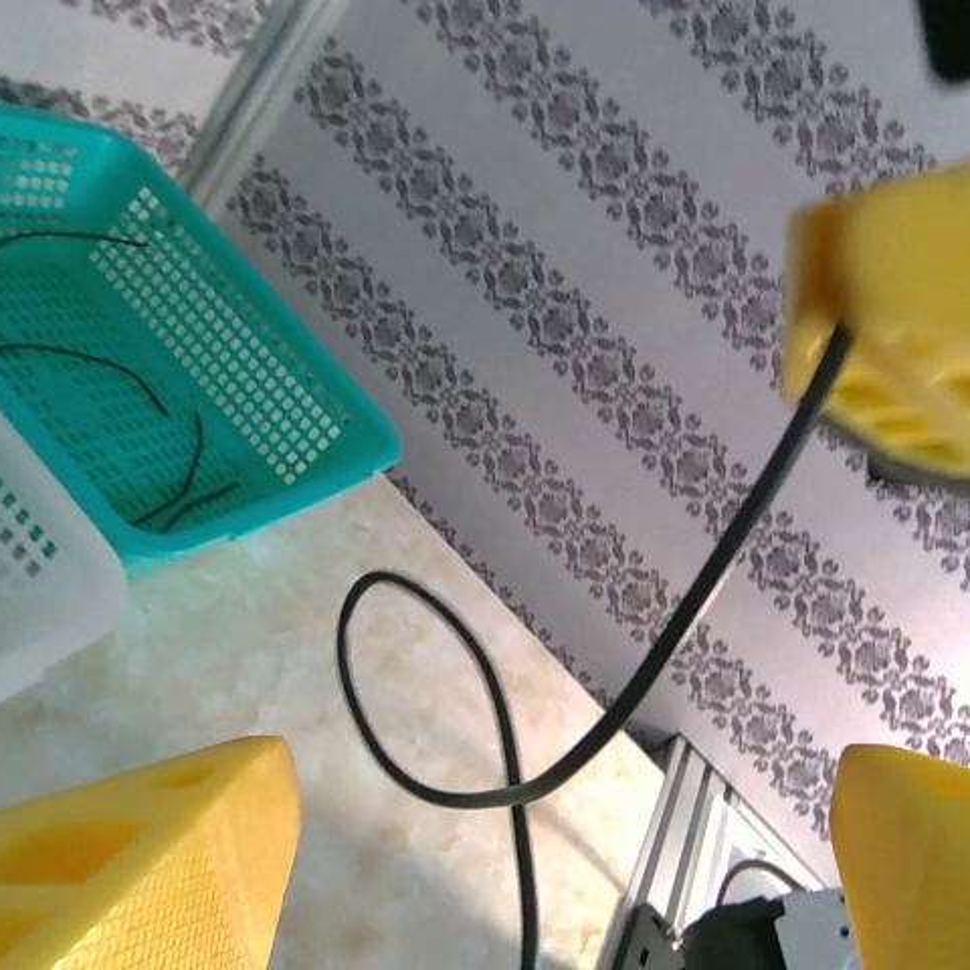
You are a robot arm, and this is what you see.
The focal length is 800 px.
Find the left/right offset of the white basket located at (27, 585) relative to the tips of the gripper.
It's 25.5 centimeters left.
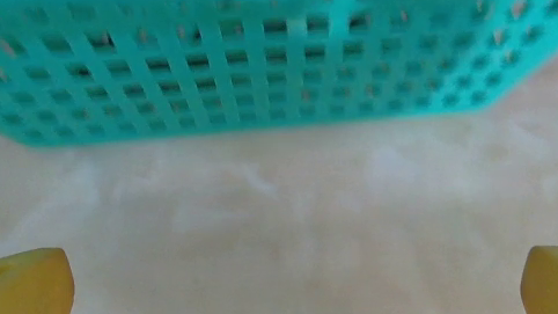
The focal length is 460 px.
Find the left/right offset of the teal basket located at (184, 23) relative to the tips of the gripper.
It's 2.7 centimeters left.
